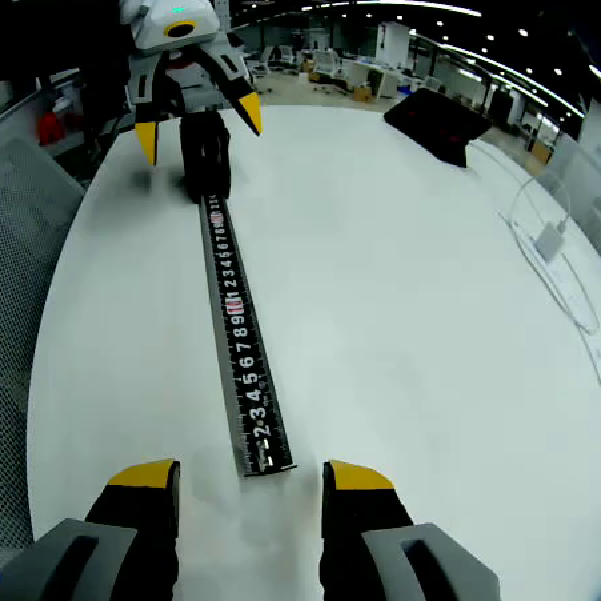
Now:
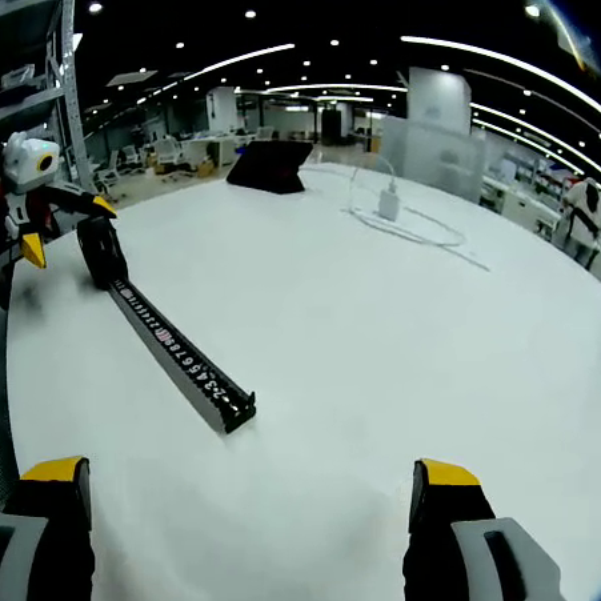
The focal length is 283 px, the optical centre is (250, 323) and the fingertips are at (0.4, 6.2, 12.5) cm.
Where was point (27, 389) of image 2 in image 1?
[69, 302]
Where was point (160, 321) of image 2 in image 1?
[239, 281]
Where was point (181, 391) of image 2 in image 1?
[221, 380]
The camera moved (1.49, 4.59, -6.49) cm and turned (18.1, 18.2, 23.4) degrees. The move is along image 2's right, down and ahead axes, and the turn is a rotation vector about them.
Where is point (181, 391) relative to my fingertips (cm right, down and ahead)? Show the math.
Same point in image 1: (221, 380)
Lens distortion: small
Corrected for the turn = (221, 380) rotated by (-18.1, -18.2, -23.4) degrees = (168, 520)
Parallax in y = 520 - 391 = 129 px
Pixels from centre = 520 - 323 = 197 px
Depth = (focal length * move down - pixels from centre * move ahead) / parallax = (283 * 4.59 - 197 * (-6.49)) / 129 = (1298.97 - (-1278.53)) / 129 = 2577.5 / 129 = 20.0 cm
Right of the camera ≈ -5.1 cm
Down from the camera ≈ 5.0 cm
Offset = (right, down, depth) - fingertips = (-5.1, 5.0, 20.0) - (0.4, 6.2, 12.5) = (-5.5, -1.2, 7.5) cm
Between the fingers? no
